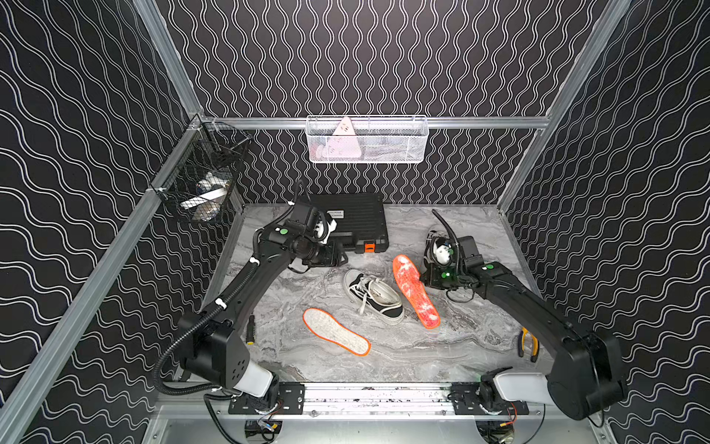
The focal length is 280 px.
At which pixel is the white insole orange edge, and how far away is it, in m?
(322, 323), 0.891 m
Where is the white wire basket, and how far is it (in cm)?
(348, 138), 94.2 cm
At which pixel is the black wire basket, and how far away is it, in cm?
(196, 184), 85.4 cm
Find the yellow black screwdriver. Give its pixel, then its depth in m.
(250, 322), 0.884 m
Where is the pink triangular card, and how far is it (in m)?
(350, 147), 0.889 m
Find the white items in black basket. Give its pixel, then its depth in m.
(211, 191), 0.763 m
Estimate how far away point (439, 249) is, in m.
0.800
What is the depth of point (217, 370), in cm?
43.1
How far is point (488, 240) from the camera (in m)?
1.122
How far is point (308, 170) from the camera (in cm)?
114.2
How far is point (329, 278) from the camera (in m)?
1.004
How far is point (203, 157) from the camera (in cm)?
100.2
